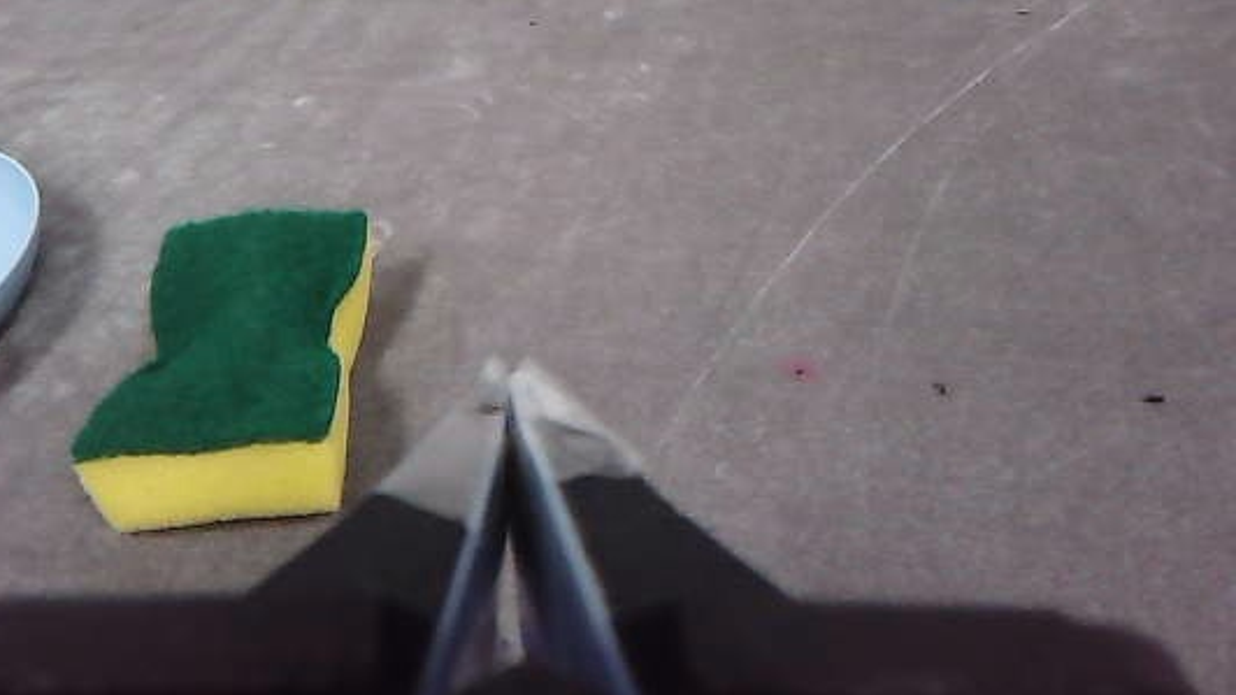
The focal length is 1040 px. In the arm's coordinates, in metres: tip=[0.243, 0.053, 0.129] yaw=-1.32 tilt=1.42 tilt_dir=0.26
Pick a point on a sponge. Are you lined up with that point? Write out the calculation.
Sponge: pixel (226, 428)
Spot straight below the gripper: below the image
Offset right in the image ~ -0.077 m
Offset up in the image ~ 0.097 m
Image right, in the arm's axes = (cos(yaw), sin(yaw)) = (cos(-1.32), sin(-1.32)) = (0.248, -0.969)
Image up, in the arm's axes = (-sin(yaw), cos(yaw)) = (0.969, 0.248)
Move = offset right * image right + offset up * image up = -0.077 * (0.248, -0.969) + 0.097 * (0.969, 0.248) = (0.075, 0.099) m
Target = tip + move = (0.243, 0.053) + (0.075, 0.099) = (0.318, 0.152) m
Length of the move = sqrt(0.075**2 + 0.099**2) = 0.124 m
Lined up (within 0.02 m)? 0.124 >= 0.02, so no
